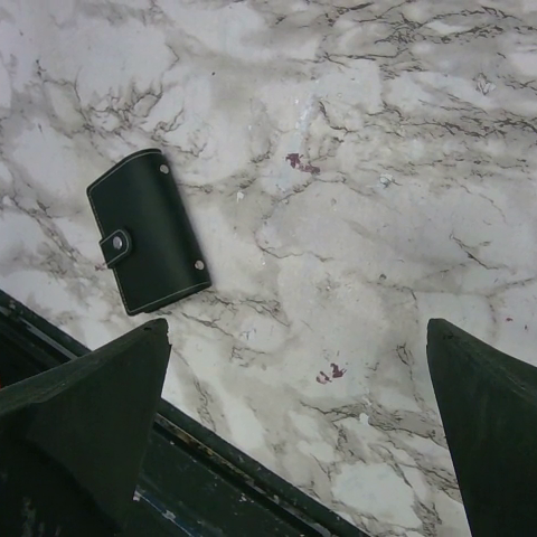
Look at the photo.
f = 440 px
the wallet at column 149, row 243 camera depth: 30.8 centimetres
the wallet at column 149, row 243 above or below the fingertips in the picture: Above
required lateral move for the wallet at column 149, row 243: Left
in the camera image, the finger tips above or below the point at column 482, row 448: Above
